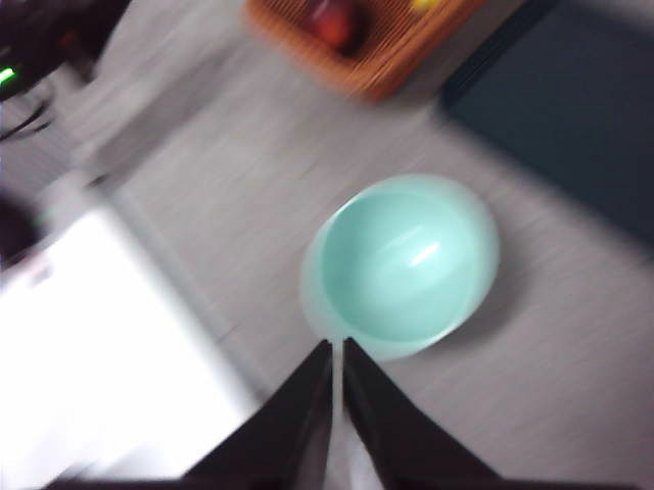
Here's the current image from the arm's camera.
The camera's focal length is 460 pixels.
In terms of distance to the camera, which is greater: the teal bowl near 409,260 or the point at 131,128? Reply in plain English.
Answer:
Between the teal bowl near 409,260 and the point at 131,128, the greater distance from the camera belongs to the point at 131,128.
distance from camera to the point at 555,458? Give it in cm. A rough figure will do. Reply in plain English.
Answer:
The range from the camera to the point at 555,458 is 28 cm.
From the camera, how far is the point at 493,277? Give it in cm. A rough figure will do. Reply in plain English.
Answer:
The distance from the camera to the point at 493,277 comes out to 34 cm.
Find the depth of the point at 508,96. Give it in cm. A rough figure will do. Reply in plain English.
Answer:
Along the camera's viewing axis, the point at 508,96 is 39 cm out.
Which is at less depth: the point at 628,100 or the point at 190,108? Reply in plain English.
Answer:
The nearer to the camera, of the point at 628,100 and the point at 190,108, is the point at 628,100.
